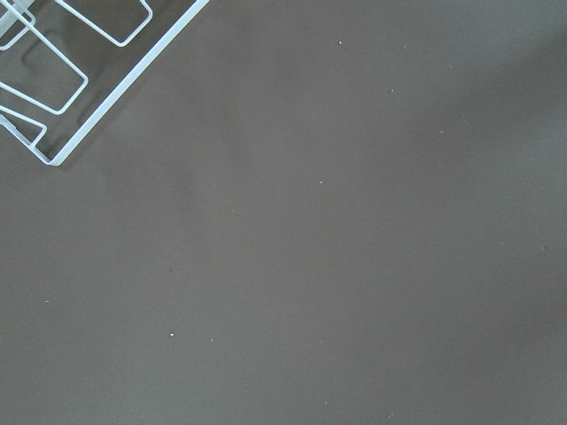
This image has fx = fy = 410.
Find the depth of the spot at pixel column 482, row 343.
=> The spot at pixel column 482, row 343 lies at roughly 381 millimetres from the camera.
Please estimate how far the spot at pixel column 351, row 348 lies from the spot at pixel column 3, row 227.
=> distance from the spot at pixel column 351, row 348 to the spot at pixel column 3, row 227 is roughly 349 millimetres
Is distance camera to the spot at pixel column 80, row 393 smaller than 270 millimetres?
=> No.
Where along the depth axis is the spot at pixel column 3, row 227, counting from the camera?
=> The z-distance from the camera to the spot at pixel column 3, row 227 is 393 millimetres.
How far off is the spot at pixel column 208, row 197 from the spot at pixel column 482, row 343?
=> From the spot at pixel column 482, row 343 to the spot at pixel column 208, row 197 it is 289 millimetres.
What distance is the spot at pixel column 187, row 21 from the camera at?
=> The photo places the spot at pixel column 187, row 21 at a depth of 389 millimetres.
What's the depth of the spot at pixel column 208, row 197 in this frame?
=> The range from the camera to the spot at pixel column 208, row 197 is 388 millimetres.
